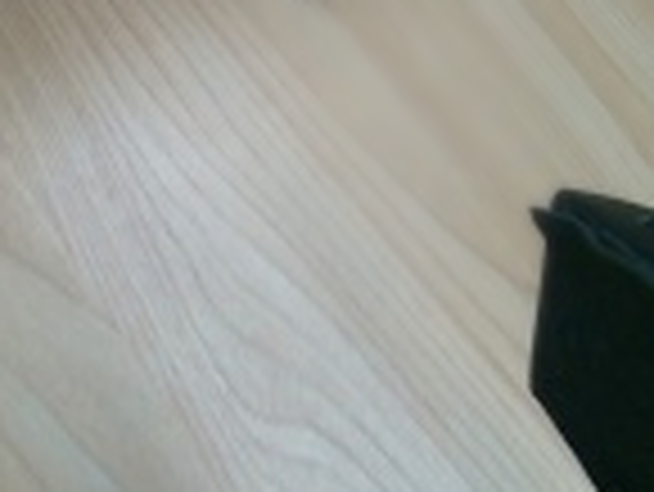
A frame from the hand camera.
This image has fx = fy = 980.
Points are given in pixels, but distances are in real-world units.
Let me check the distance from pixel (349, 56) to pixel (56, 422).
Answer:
12.3 cm
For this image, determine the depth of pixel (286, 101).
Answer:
24.8 cm
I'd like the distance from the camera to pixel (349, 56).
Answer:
26.1 cm
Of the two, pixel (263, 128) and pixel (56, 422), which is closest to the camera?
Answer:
pixel (56, 422)
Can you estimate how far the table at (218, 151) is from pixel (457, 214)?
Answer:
6.3 cm
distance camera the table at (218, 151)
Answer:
23.6 cm
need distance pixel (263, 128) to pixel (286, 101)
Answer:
1.1 cm
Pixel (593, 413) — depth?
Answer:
9.5 cm
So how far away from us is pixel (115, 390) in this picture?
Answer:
20.6 cm
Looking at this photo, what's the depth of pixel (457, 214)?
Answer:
25.5 cm
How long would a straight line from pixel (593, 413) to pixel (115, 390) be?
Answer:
13.1 cm
